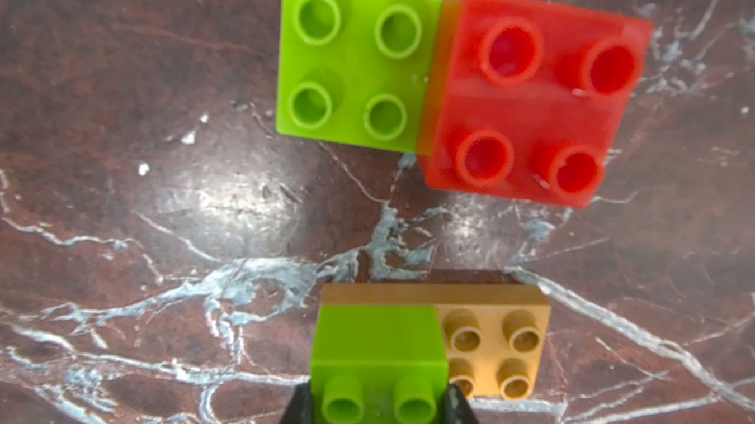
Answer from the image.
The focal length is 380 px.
Q1. To drag the red square seen at [539, 90] away from the centre of the photo, which way should it be pulled, left or right?
A1. right

Q2. Suppose you tipped the photo onto its side so its top edge faced right. Which of the lime-green lego brick seen at [378, 340] or the flat lime-green square seen at [354, 57] would sit nearer the right edge?
A2. the flat lime-green square

Q3. Suppose the picture is drawn on a screen starting at its top row. Which shows up first, the lime-green lego brick seen at [378, 340] or the red square seen at [539, 90]?
A3. the red square

Q4. Turning the camera which way, right or left, would succeed in moving the red square seen at [539, 90] toward the centre of the frame?
A4. right

